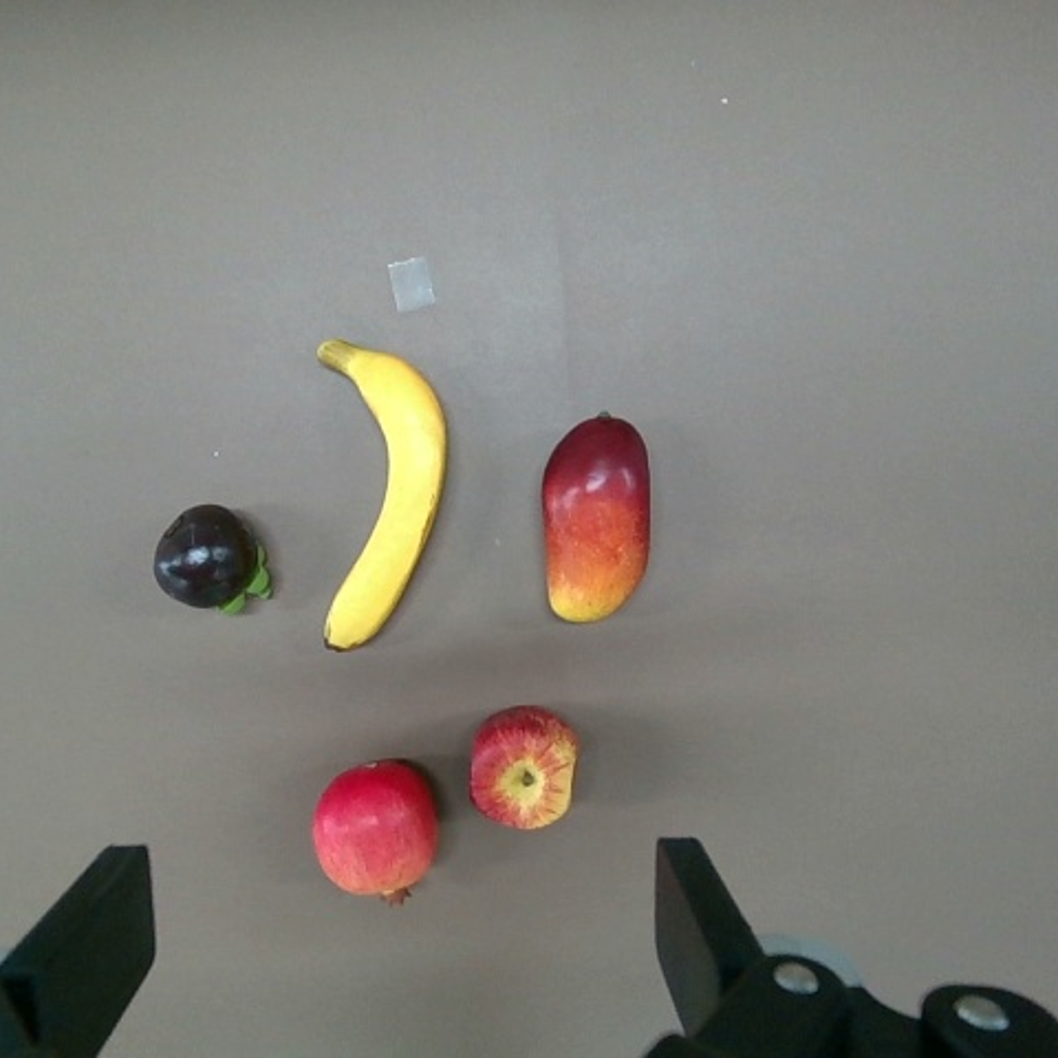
[request] Assess: is the apple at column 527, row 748 narrow enough for a finger spread of 10 cm? Yes or no?
[reply] yes
[request] To drag the plain red round fruit at column 375, row 816 across to the banana, does it go up or down in the image?
[reply] up
[request] Is a finger opening of 5.3 cm wide enough for the plain red round fruit at column 375, row 816? Yes or no?
[reply] no
